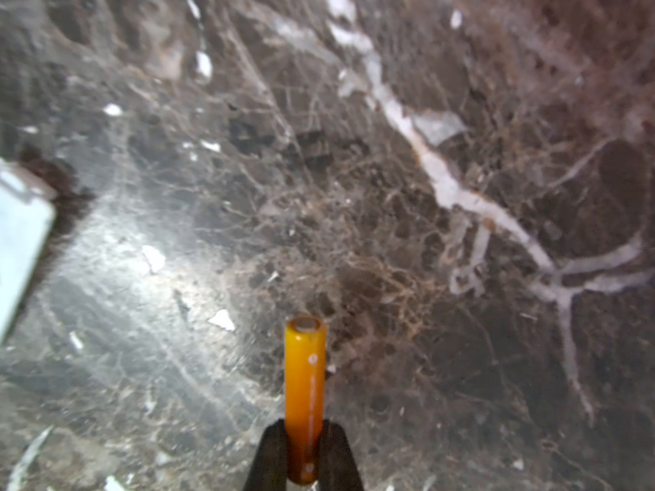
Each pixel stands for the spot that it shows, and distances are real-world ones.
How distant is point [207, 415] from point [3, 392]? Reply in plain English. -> Roughly 74 mm in a straight line.
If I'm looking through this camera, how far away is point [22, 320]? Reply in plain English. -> 103 mm.
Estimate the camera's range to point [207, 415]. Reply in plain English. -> It's roughly 112 mm from the lens.
